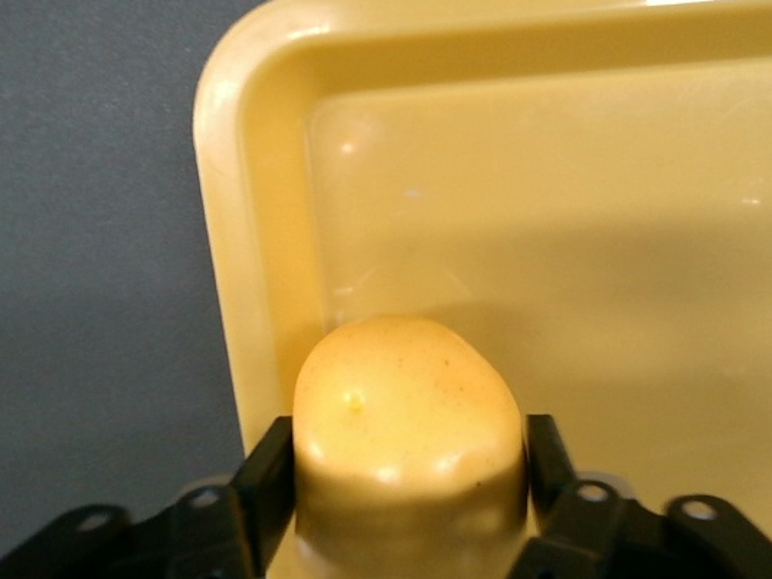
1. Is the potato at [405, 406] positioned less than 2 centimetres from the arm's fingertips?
no
